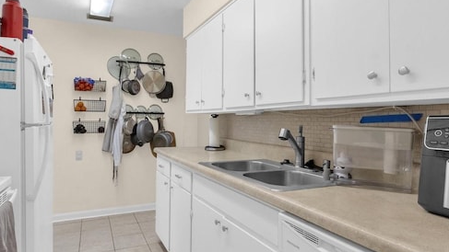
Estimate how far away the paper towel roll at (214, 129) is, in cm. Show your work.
Endpoints: (213, 115), (214, 146)
Physical size ~ 34.3 cm
Size in pixels = sqrt((214 - 213)**2 + (146 - 115)**2) = 31 px
Focal length ~ 280 px
Distance from the camera = focal length * physical size / size in pixels = 280 * 34.3 / 31 = 309.8 cm
